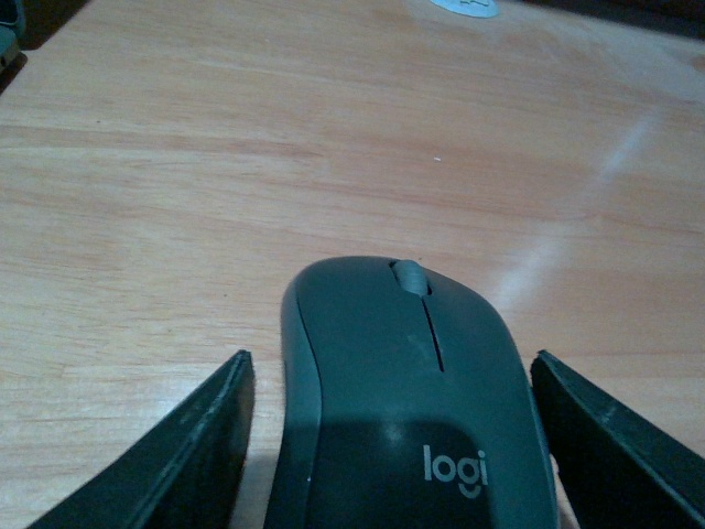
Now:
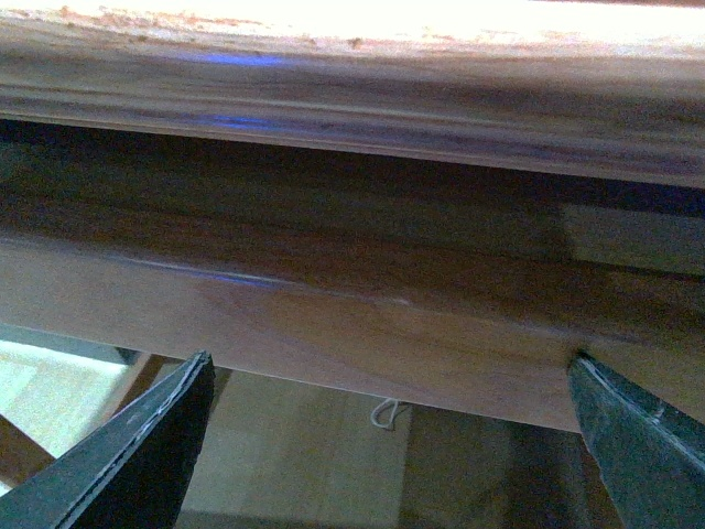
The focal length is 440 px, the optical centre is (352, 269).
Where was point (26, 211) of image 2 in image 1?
out of view
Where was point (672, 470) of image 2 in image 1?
on the gripper
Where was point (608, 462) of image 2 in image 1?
on the gripper
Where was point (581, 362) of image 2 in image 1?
on the gripper
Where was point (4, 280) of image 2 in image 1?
out of view
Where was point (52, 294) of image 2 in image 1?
out of view
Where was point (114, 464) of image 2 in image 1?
on the gripper
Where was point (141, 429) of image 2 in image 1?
on the gripper
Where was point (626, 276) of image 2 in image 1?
out of view
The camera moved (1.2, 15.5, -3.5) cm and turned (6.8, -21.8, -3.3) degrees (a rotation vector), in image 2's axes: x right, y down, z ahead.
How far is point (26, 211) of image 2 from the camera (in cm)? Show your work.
Match in image 1: out of view, so can't triangulate
Depth by eye ≈ 12.8 cm
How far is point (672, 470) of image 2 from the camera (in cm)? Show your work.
Match in image 1: it moves with the camera, so can't triangulate
Depth by eye ≈ 7.3 cm
